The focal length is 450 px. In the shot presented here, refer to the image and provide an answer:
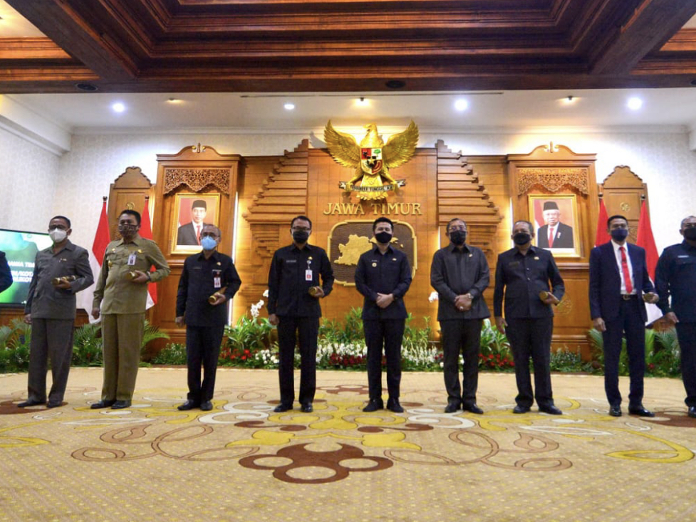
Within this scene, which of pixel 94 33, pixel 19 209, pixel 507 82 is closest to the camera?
pixel 94 33

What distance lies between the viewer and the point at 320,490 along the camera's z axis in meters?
1.56

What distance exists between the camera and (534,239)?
7.81 meters

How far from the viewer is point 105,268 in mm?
3479

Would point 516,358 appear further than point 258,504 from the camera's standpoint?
Yes

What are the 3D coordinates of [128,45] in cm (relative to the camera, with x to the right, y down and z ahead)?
(-254, -249, 519)

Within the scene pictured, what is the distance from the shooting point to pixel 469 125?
8.21 meters

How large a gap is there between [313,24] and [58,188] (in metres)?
6.06

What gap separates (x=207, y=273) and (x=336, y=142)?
204 inches

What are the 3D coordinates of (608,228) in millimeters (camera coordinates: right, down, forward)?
(1980, -243, 3493)

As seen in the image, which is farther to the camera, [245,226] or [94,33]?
[245,226]

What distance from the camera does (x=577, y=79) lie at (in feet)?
18.6

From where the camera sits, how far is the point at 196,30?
5.17m

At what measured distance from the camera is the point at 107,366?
3.32m

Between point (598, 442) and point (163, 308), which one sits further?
point (163, 308)

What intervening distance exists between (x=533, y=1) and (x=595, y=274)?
10.8 feet

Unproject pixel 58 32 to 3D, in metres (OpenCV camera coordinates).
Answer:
(-3.02, -2.38, 4.65)

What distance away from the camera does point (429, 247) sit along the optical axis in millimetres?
7731

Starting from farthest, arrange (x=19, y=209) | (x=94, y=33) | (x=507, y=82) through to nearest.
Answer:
(x=19, y=209) → (x=507, y=82) → (x=94, y=33)

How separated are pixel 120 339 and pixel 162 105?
17.8ft

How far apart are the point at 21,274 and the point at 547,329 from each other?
23.8ft

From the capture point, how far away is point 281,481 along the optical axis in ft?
5.39

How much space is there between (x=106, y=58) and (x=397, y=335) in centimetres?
460
